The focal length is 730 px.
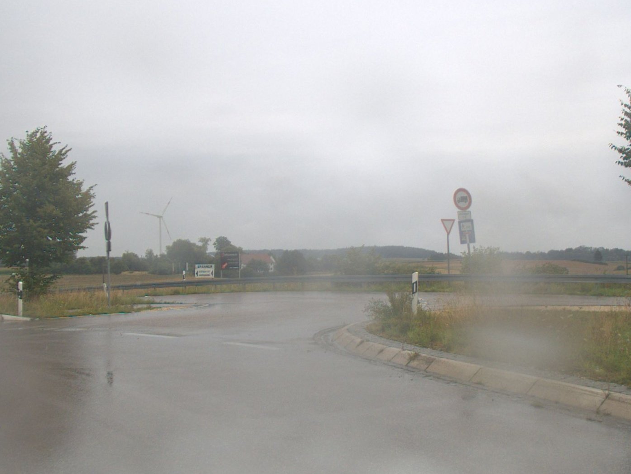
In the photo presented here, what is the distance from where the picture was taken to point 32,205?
93.1 feet

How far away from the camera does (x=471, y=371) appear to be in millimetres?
8949

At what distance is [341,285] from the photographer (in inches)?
1606

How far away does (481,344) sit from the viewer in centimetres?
988

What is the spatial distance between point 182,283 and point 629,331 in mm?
33834

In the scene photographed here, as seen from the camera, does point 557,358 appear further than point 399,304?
No

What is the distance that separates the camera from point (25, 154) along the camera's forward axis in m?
28.2

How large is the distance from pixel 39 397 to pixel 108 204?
17.5 metres

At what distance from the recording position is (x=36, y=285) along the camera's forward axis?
28.2 metres

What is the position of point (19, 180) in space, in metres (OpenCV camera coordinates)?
(-11.08, -2.00, 27.67)

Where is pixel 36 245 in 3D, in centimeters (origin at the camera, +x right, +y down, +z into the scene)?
(-1060, 30, 2799)

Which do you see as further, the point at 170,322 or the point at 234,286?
the point at 234,286

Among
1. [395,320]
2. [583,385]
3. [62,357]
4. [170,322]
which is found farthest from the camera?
[170,322]

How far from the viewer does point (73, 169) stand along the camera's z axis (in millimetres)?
28375

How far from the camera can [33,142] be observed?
28500 millimetres

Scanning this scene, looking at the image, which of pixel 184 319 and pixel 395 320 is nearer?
pixel 395 320

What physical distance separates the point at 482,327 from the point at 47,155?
21.0m

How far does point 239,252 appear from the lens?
42.0 m

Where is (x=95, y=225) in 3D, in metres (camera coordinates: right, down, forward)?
(-8.98, -0.43, 30.14)

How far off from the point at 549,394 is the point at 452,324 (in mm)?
6053

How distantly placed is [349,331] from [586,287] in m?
18.0

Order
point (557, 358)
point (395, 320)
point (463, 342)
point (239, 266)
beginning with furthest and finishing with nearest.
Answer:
point (239, 266), point (395, 320), point (463, 342), point (557, 358)

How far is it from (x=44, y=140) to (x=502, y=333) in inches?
901
